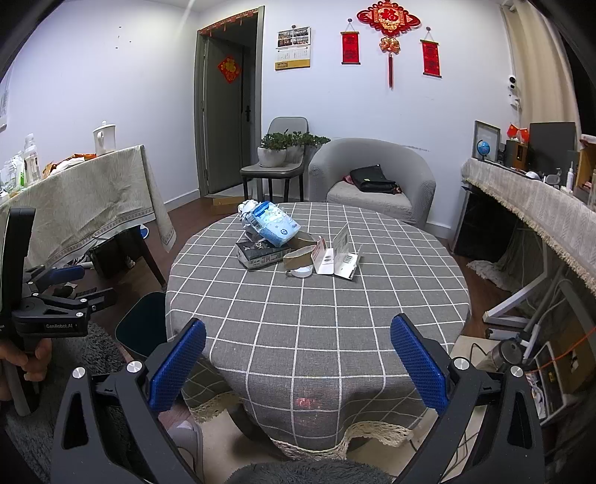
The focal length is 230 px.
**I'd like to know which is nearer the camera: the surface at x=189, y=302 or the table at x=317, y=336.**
the table at x=317, y=336

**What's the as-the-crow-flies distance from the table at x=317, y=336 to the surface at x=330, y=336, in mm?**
14 mm

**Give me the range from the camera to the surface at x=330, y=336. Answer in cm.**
22.1 cm

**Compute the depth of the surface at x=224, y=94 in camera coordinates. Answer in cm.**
217.8 cm

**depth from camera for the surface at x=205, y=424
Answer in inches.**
19.7 in

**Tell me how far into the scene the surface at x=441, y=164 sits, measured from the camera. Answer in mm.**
1392 mm

